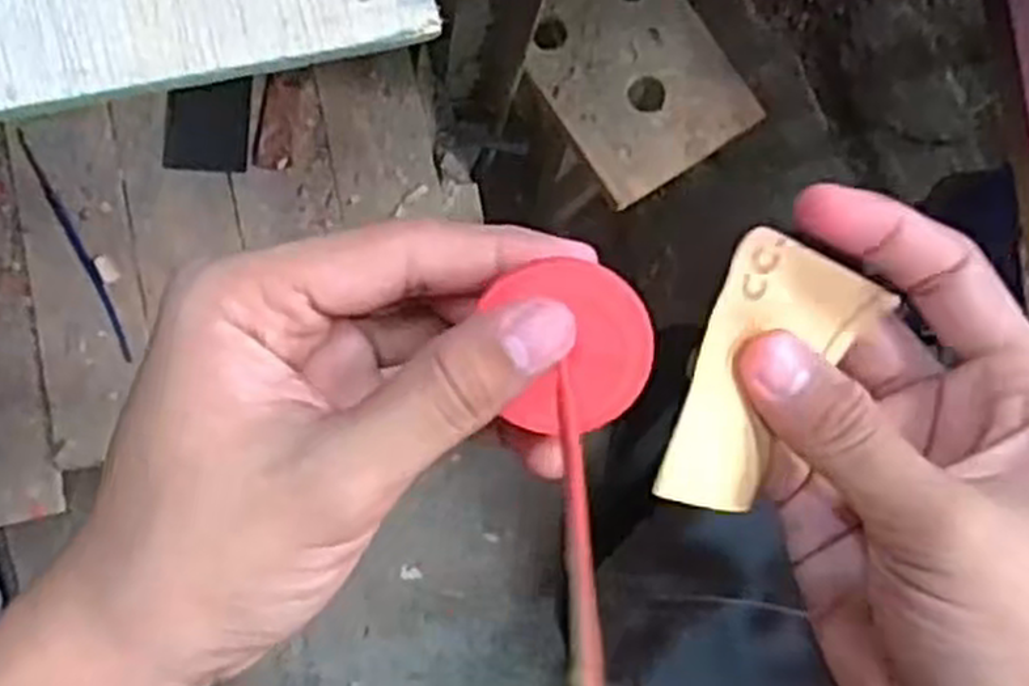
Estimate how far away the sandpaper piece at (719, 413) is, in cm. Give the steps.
Endpoints: (822, 253), (686, 506)
Physical size ≈ 6.4 cm
Apparent size = √((822 - 686)² + (506 - 253)²) = 287 px
Focal length ≈ 1040 px
Distance = focal length × physical size / apparent size = 1040 × 6.4 / 287 = 23.2 cm
